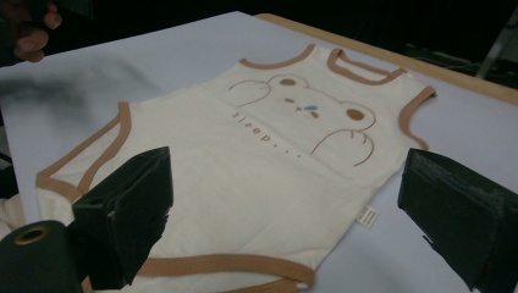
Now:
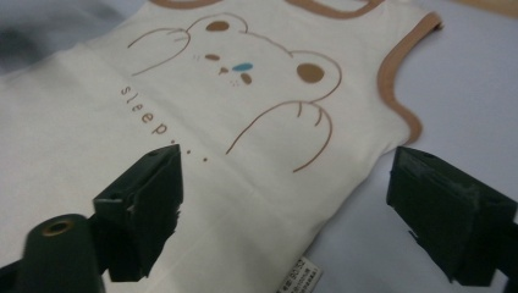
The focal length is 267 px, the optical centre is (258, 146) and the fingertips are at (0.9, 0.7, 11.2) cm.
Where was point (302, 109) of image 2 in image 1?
[353, 134]
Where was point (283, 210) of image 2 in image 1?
[352, 183]
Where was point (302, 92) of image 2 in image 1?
[352, 124]
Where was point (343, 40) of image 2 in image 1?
[374, 97]
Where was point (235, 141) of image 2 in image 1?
[315, 147]
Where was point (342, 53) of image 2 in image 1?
[374, 104]
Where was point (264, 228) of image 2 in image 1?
[342, 191]
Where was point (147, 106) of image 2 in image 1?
[254, 125]
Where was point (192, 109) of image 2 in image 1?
[283, 128]
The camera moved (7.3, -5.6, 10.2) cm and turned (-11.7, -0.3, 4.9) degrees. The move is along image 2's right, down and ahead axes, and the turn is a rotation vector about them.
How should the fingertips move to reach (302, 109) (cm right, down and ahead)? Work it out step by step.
Match in image 1: (353, 134)
Lens distortion: small
With the camera's turn undone = (353, 134) rotated by (11.7, 0.3, -4.9) degrees = (354, 69)
Shift in x = 354 - 302 = 52 px
Pixels from centre = 354 - 258 = 96 px
Depth = (focal length · move right - pixels from centre · move ahead) / shift = (267 · 7.3 - 96 · 10.2) / 52 = (1949.1 - 979.2) / 52 = 969.9 / 52 = 18.7 cm
Right of the camera = (x - centre x) · depth / focal length = (302 - 258) · 18.7 / 267 = 3.1 cm
Down from the camera = (y - centre y) · depth / focal length = (109 - 146) · 18.7 / 267 = -2.6 cm
From the fingertips = (right, down, depth) - fingertips = (3.1, -2.6, 18.7) - (0.9, 0.7, 11.2) = (2.2, -3.3, 7.5) cm
Between the fingers? no
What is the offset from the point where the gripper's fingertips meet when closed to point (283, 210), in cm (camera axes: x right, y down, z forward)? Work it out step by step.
Match in image 1: (352, 183)
Lens distortion: small
With the camera's turn undone = (352, 183) rotated by (11.7, 0.3, -4.9) degrees = (354, 120)
Shift in y = 120 - 210 = -90 px
Pixels from centre = 120 - 146 = -26 px
Depth = (focal length · move down - pixels from centre · move ahead) / shift = (267 · (-5.6) - (-26) · 10.2) / (-90) = (-1495.2 - (-265.2)) / (-90) = -1230 / (-90) = 13.7 cm
Right of the camera = (x - centre x) · depth / focal length = (283 - 258) · 13.7 / 267 = 1.3 cm
Down from the camera = (y - centre y) · depth / focal length = (210 - 146) · 13.7 / 267 = 3.3 cm
From the fingertips = (right, down, depth) - fingertips = (1.3, 3.3, 13.7) - (0.9, 0.7, 11.2) = (0.4, 2.6, 2.5) cm
Between the fingers? no
